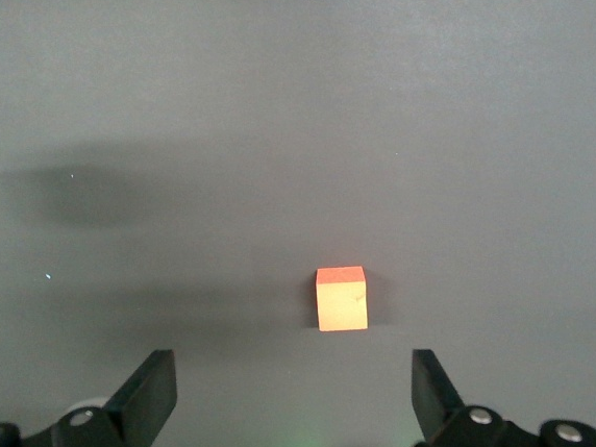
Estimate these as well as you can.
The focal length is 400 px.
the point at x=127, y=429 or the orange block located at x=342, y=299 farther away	The orange block located at x=342, y=299
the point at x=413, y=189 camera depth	20in
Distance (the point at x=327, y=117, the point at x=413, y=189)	6in
